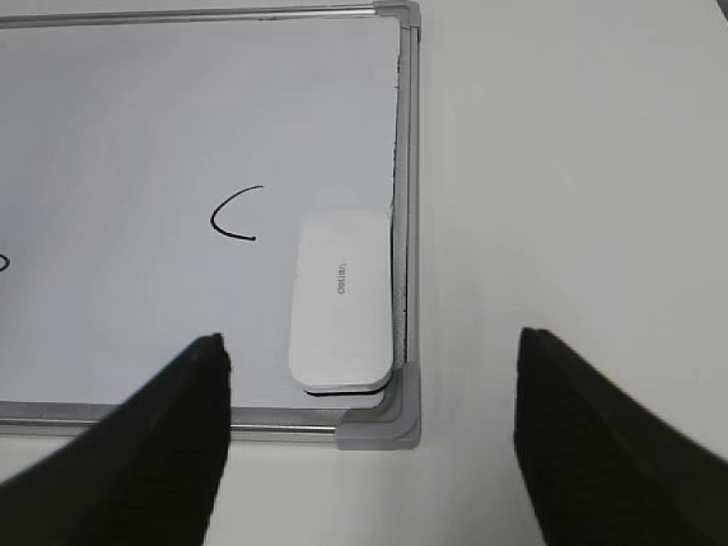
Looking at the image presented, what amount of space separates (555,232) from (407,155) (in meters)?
0.125

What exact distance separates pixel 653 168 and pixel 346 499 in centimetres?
31.8

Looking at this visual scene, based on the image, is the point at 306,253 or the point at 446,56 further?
the point at 446,56

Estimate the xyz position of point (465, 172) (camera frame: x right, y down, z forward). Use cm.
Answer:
(7.7, -7.6, 46.9)

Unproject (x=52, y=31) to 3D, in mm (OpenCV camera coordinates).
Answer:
(-313, -244, 628)

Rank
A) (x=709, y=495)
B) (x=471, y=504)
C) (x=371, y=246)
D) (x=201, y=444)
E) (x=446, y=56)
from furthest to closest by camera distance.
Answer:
(x=446, y=56)
(x=371, y=246)
(x=471, y=504)
(x=201, y=444)
(x=709, y=495)

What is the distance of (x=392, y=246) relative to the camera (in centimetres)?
41.7

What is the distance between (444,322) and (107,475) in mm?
327

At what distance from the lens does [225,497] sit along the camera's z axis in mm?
342

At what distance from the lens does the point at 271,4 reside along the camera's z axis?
2.083ft

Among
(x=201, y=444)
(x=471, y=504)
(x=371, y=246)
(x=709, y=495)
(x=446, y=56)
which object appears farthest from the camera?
(x=446, y=56)

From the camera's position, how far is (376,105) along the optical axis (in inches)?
20.28

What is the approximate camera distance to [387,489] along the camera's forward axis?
0.336m

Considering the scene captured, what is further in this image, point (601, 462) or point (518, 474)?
point (518, 474)

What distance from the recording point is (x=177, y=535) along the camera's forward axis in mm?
96

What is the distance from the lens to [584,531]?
0.292 feet

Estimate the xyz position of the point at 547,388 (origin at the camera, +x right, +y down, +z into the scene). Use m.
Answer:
(0.029, 0.018, 0.100)

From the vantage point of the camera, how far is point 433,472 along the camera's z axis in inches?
13.34

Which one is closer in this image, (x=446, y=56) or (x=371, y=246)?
(x=371, y=246)

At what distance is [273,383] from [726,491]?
1.042 feet

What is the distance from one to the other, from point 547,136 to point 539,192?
0.202ft

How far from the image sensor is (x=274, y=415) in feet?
1.169

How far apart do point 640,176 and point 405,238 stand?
0.182 metres
